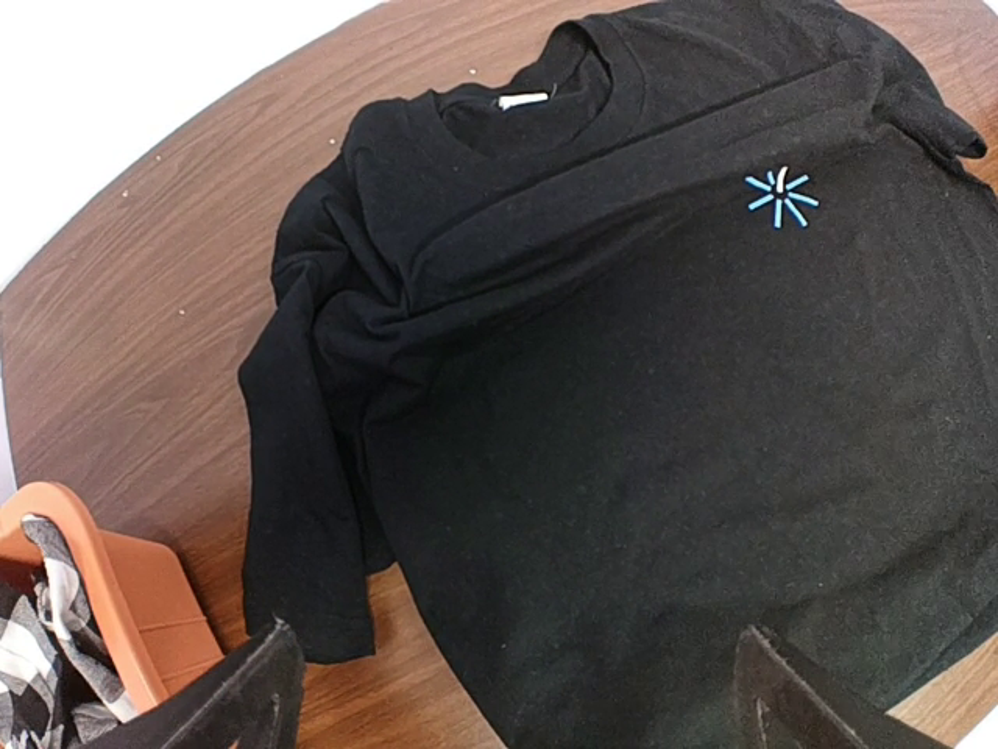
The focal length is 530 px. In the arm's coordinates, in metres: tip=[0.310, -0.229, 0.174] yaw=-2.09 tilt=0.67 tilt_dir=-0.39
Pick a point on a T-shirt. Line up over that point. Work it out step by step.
T-shirt: at (626, 351)
Going straight down, the gripper lands at: (549, 575)
Error right in the picture ≈ 0.040 m
Error up in the picture ≈ 0.114 m
Picture right, in the arm's axes = (cos(yaw), sin(yaw)) = (cos(-2.09), sin(-2.09)) = (-0.496, -0.868)
Picture up, in the arm's axes = (-sin(yaw), cos(yaw)) = (0.868, -0.496)
Move = error right × picture right + error up × picture up = 0.040 × (-0.496, -0.868) + 0.114 × (0.868, -0.496) = (0.079, -0.091) m
Target = tip + move = (0.310, -0.229) + (0.079, -0.091) = (0.389, -0.320) m
Length of the move = √(0.079² + (-0.091)²) = 0.121 m
Lined up already (within 0.02 m)? 0.121 ≥ 0.02, so no
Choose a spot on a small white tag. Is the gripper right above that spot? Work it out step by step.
Small white tag: at (518, 100)
Going straight down, the gripper lands at: (549, 575)
Error right in the picture ≈ -0.015 m
Error up in the picture ≈ 0.280 m
Picture right, in the arm's axes = (cos(yaw), sin(yaw)) = (cos(-2.09), sin(-2.09)) = (-0.496, -0.868)
Picture up, in the arm's axes = (-sin(yaw), cos(yaw)) = (0.868, -0.496)
Move = error right × picture right + error up × picture up = -0.015 × (-0.496, -0.868) + 0.280 × (0.868, -0.496) = (0.250, -0.126) m
Target = tip + move = (0.310, -0.229) + (0.250, -0.126) = (0.560, -0.355) m
Length of the move = √(0.250² + (-0.126)²) = 0.280 m
Lined up (within 0.02 m)? 0.280 ≥ 0.02, so no
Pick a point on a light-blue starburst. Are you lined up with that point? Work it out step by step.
Light-blue starburst: at (777, 191)
Going straight down, the gripper lands at: (549, 575)
Error right in the picture ≈ 0.146 m
Error up in the picture ≈ 0.218 m
Picture right, in the arm's axes = (cos(yaw), sin(yaw)) = (cos(-2.09), sin(-2.09)) = (-0.496, -0.868)
Picture up, in the arm's axes = (-sin(yaw), cos(yaw)) = (0.868, -0.496)
Move = error right × picture right + error up × picture up = 0.146 × (-0.496, -0.868) + 0.218 × (0.868, -0.496) = (0.117, -0.235) m
Target = tip + move = (0.310, -0.229) + (0.117, -0.235) = (0.427, -0.464) m
Length of the move = √(0.117² + (-0.235)²) = 0.263 m
Lined up (within 0.02 m)? 0.263 ≥ 0.02, so no
